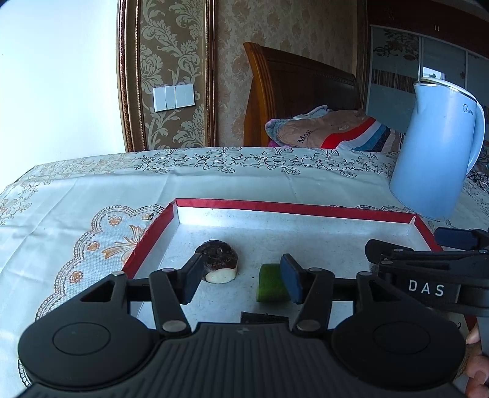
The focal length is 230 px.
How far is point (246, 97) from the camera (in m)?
1.125
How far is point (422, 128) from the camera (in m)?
0.275
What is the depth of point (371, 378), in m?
0.035
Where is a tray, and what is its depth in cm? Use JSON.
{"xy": [325, 237], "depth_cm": 25.7}
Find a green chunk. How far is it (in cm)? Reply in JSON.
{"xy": [270, 290], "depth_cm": 17.4}
